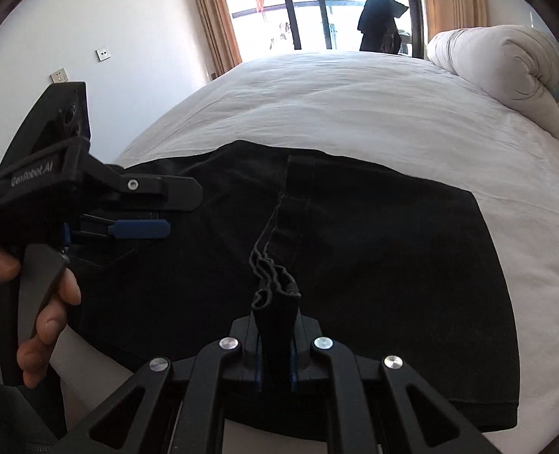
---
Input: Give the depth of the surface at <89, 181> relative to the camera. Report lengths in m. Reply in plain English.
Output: Maybe 0.065 m.
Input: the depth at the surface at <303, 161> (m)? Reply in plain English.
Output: I'd say 0.192 m.
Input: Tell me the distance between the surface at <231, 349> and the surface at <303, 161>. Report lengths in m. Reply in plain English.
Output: approx 0.160 m
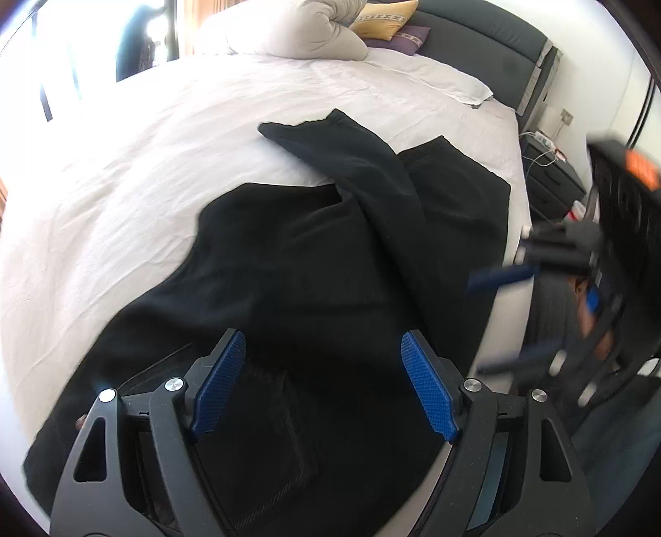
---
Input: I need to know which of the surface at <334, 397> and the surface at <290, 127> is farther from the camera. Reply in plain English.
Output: Farther: the surface at <290, 127>
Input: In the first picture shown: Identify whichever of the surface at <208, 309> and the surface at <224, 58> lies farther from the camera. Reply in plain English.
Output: My answer is the surface at <224, 58>.
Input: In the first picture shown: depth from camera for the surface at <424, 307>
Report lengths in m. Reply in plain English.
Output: Maybe 0.115 m.
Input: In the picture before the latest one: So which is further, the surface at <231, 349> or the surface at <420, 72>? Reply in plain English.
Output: The surface at <420, 72> is further away.
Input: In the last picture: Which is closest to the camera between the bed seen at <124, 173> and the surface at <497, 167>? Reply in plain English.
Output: The bed seen at <124, 173>, I think.
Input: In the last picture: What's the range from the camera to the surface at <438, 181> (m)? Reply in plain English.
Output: 0.330 m or so.
